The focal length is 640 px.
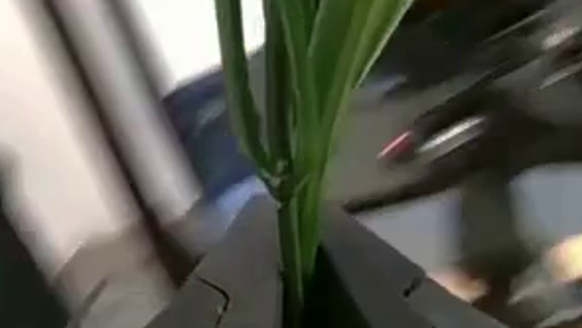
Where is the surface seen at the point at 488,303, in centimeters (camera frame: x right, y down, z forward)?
(22.9, 16.2, 78.7)

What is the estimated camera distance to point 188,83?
3263mm

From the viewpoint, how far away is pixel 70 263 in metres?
3.941

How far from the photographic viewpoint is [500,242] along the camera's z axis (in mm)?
731

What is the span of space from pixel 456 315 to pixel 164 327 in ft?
0.097

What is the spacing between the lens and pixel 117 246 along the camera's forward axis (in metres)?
3.951

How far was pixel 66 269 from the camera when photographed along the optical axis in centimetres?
389.8

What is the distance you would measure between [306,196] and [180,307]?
0.104ft

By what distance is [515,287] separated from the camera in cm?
78.2

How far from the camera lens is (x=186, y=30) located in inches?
124.45

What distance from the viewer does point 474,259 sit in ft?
2.431

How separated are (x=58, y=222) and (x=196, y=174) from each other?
0.989 m

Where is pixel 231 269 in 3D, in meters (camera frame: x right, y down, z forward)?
(-0.007, 0.012, 0.076)

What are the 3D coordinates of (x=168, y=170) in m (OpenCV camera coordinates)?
(-0.739, 0.038, 3.798)

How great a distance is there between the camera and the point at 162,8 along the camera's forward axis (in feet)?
10.187
